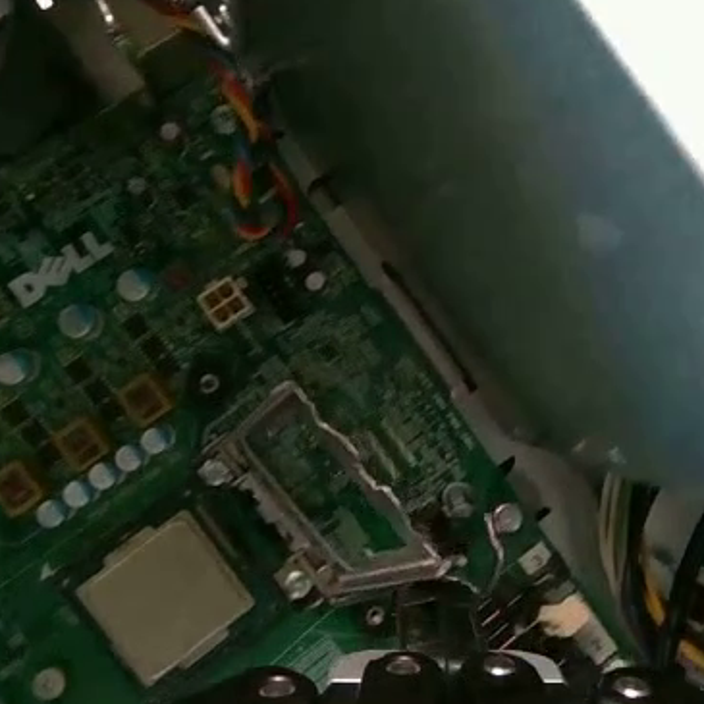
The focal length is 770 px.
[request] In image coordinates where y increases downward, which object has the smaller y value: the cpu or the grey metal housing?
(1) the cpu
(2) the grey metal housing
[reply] 2
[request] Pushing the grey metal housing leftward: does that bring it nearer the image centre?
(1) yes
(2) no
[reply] 1
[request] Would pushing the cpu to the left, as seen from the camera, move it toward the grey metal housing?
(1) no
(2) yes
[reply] 1
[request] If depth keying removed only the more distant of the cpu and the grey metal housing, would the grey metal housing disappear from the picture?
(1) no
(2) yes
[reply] 1
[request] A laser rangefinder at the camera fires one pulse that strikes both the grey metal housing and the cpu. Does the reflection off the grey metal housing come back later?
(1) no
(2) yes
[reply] 1
